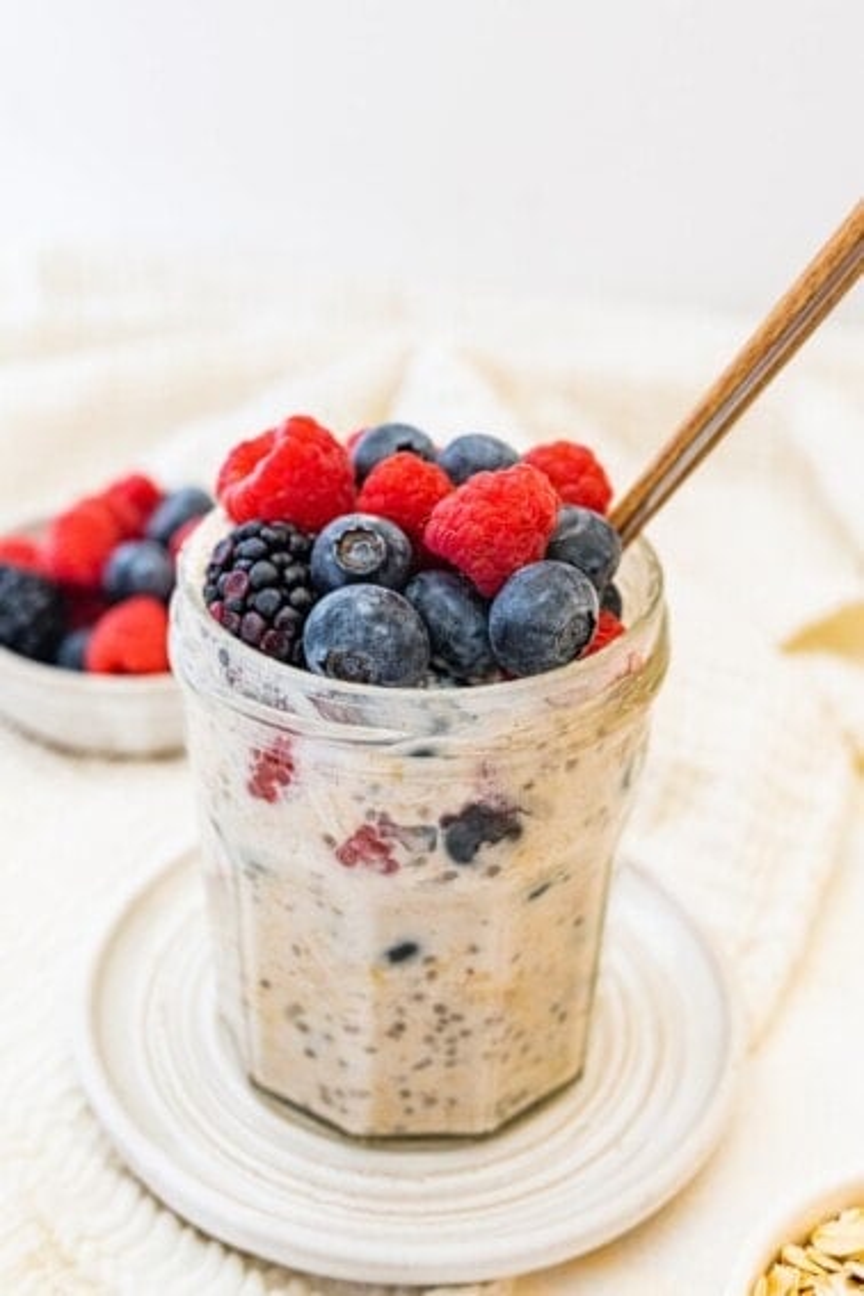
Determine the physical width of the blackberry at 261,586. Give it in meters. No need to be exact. roughly 0.02 meters
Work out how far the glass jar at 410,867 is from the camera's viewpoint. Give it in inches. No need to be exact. roughly 15 inches
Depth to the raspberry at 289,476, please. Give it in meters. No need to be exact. roughly 0.40 meters
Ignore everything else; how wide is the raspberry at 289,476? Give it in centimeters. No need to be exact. roughly 2 centimeters
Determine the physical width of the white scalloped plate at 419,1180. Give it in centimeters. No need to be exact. roughly 11 centimeters
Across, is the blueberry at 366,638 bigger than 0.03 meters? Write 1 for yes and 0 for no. 0
